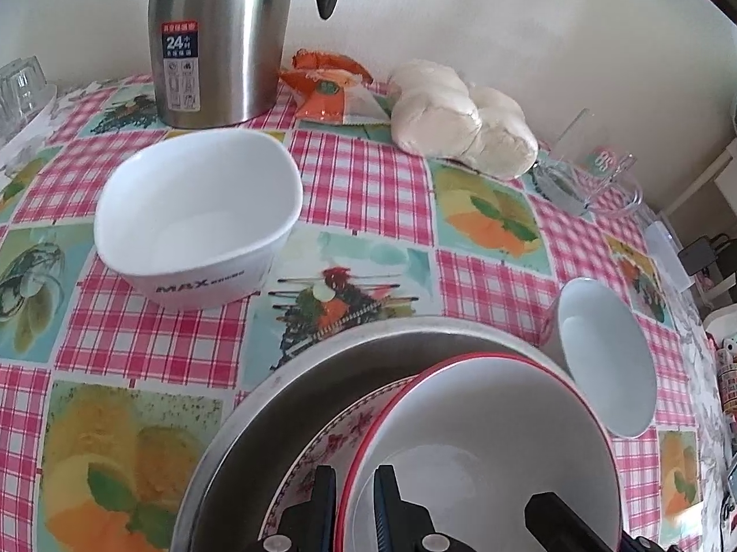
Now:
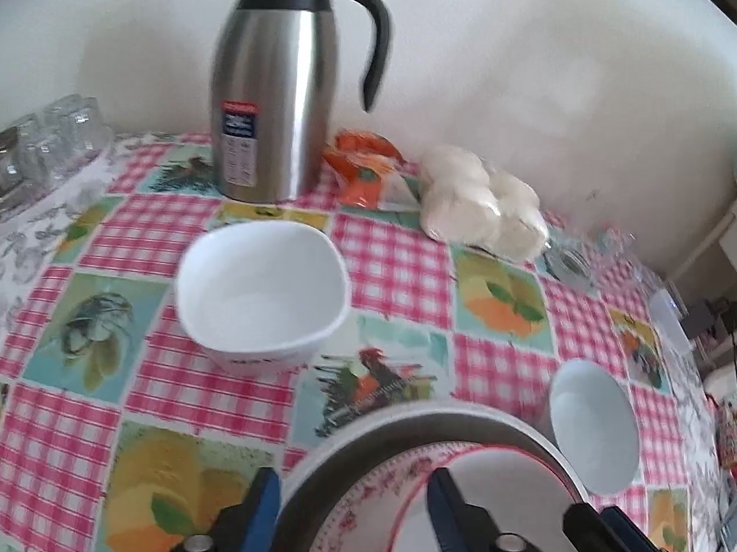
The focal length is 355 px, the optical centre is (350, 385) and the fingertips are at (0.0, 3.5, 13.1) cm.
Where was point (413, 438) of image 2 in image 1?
[392, 369]
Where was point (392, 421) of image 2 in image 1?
[360, 345]
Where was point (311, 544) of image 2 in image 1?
[261, 517]
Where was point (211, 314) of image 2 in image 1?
[139, 240]
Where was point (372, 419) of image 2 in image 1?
[334, 344]
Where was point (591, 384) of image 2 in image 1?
[600, 306]
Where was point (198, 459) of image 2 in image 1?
[134, 416]
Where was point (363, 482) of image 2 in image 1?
[327, 430]
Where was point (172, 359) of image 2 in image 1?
[105, 302]
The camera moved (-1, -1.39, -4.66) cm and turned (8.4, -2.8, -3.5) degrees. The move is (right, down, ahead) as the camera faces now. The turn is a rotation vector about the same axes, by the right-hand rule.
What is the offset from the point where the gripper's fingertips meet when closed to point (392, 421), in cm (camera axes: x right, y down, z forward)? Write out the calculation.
Same point in image 1: (360, 345)
Lens distortion: small
Without the rotation = (360, 345) rotated by (-8.4, 2.8, 3.5) degrees = (378, 398)
Parallax in y = 398 - 421 = -23 px
Pixels from centre = 398 - 385 = 13 px
Depth = (focal length × move down - pixels from centre × move ahead) / parallax = (355 × (-1.39) - 13 × (-4.66)) / (-23) = (-493.45 - (-60.58)) / (-23) = -432.87 / (-23) = 18.8 cm
Right of the camera = (x - centre x) × depth / focal length = (392 - 350) × 18.8 / 355 = 2.2 cm
Down from the camera = (y - centre y) × depth / focal length = (421 - 385) × 18.8 / 355 = 1.9 cm
Offset = (right, down, depth) - fingertips = (2.2, 1.9, 18.8) - (0.0, 3.5, 13.1) = (2.2, -1.6, 5.7) cm
Is that point where the fingertips would close? no
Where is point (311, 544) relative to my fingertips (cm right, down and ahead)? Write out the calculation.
Same point in image 1: (261, 517)
Lens distortion: small
Without the rotation = (261, 517) rotated by (-8.4, 2.8, 3.5) degrees = (264, 572)
Parallax in x = 264 - 311 = -47 px
Pixels from centre = 264 - 350 = -86 px
Depth = (focal length × move right - pixels from centre × move ahead) / parallax = (355 × (-1) - (-86) × (-4.66)) / (-47) = (-355 - 400.76) / (-47) = -755.76 / (-47) = 16.1 cm
Right of the camera ≈ -1.9 cm
Down from the camera ≈ 7.8 cm
Offset = (right, down, depth) - fingertips = (-1.9, 7.8, 16.1) - (0.0, 3.5, 13.1) = (-1.9, 4.3, 3.0) cm
Is that point where the fingertips would close? no
